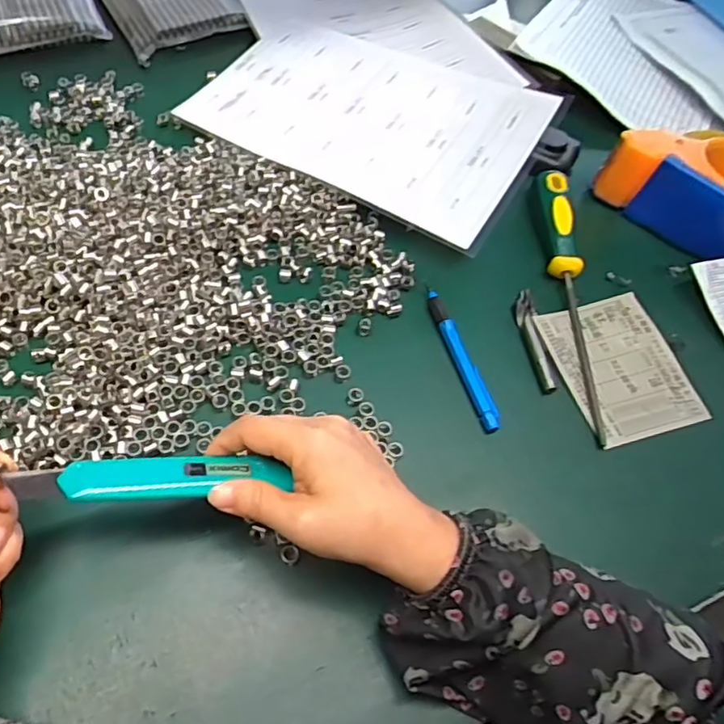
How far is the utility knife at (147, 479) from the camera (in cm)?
31.1
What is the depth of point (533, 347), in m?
0.440
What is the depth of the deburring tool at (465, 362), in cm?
43.0
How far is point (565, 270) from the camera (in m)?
0.447
